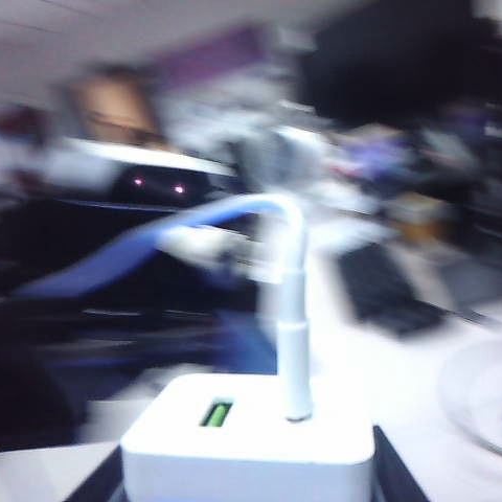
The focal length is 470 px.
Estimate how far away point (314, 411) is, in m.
0.09
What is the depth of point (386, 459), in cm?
8.9
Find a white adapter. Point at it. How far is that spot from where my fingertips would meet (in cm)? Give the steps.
Where the fingertips would meet: pixel (257, 434), depth ≈ 9.6 cm
White adapter: pixel (213, 439), depth ≈ 8.2 cm
Ahead = object depth - fingertip depth = 8.2 - 9.6 = -1.4 cm
Right of the fingertips ≈ -0.6 cm
Down from the fingertips ≈ -0.4 cm
Distance = √(ahead² + right² + down²) = √((-1.4)² + (-0.6)² + (-0.4)²) = 1.6 cm
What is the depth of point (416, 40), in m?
1.04
